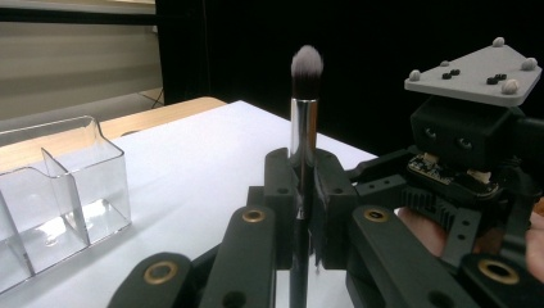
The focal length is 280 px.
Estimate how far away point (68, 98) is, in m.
1.37
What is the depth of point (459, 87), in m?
0.15
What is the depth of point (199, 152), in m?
0.42
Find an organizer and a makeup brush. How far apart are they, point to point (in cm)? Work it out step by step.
Organizer: at (64, 207), depth ≈ 21.8 cm
Makeup brush: at (307, 66), depth ≈ 8.1 cm
Gap in the image plane ≈ 18.7 cm
Depth gap = 21.8 − 8.1 = 13.7 cm
Total distance = √(gap in the image plane² + depth gap²) = √(18.7² + 13.7²) = 23.2 cm
